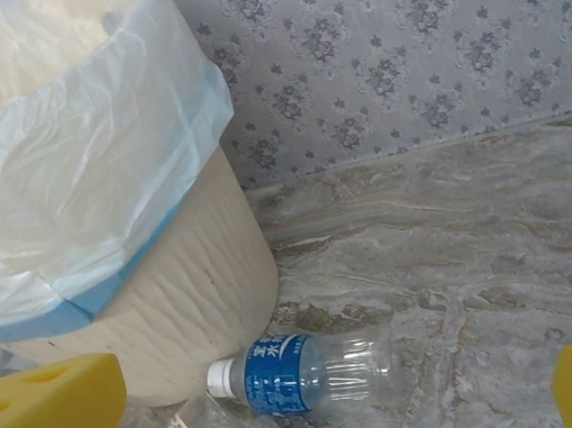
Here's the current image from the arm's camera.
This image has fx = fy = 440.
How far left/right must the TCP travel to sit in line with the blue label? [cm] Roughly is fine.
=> left 5
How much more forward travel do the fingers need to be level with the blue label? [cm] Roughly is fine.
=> 17
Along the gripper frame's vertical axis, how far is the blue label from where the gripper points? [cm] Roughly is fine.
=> down 20
